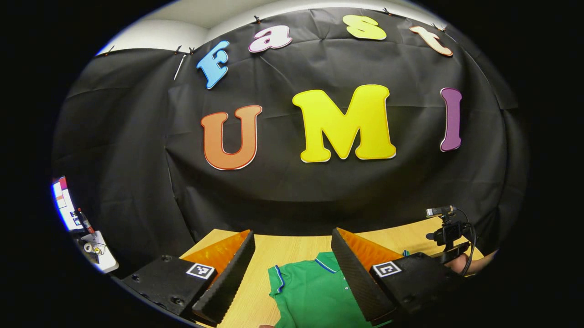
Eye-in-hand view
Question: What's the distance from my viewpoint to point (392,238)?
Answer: 14.0 in

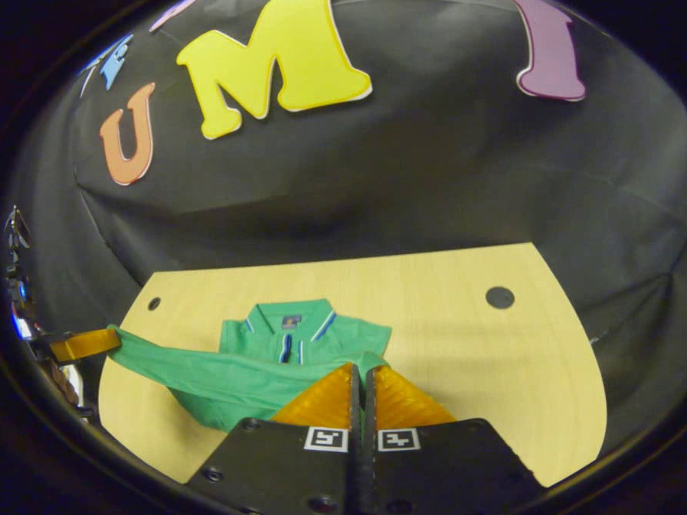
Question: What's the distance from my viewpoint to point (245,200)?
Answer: 19.0 in

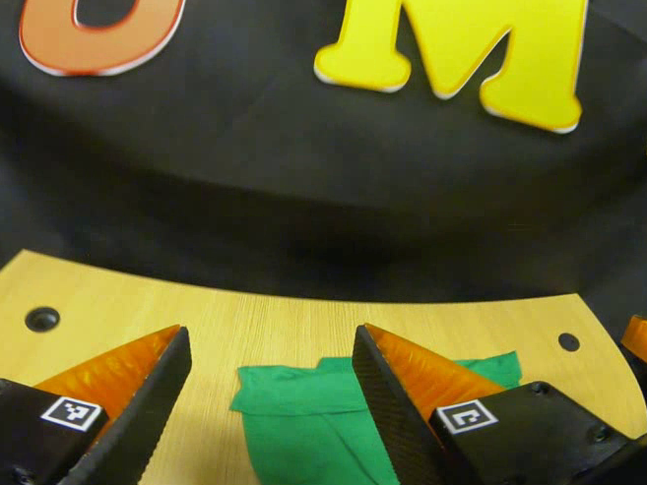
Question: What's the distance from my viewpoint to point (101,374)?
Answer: 2.9 in

